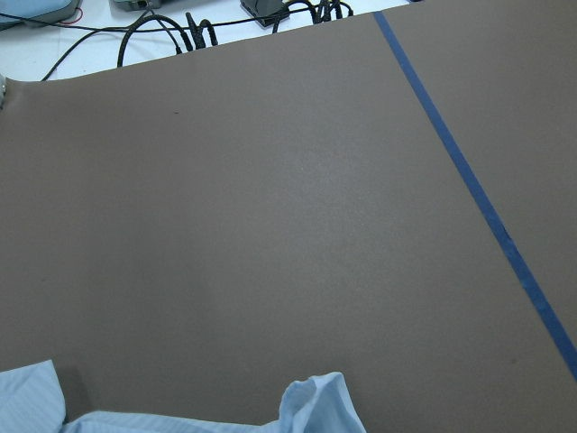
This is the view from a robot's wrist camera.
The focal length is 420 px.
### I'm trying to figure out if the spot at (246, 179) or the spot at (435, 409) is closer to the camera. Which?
the spot at (435, 409)

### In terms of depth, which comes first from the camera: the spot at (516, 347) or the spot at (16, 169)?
The spot at (516, 347), I think.

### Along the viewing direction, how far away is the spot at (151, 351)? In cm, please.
That's 26.8 centimetres.

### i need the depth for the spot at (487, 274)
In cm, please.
Approximately 28.0 centimetres.

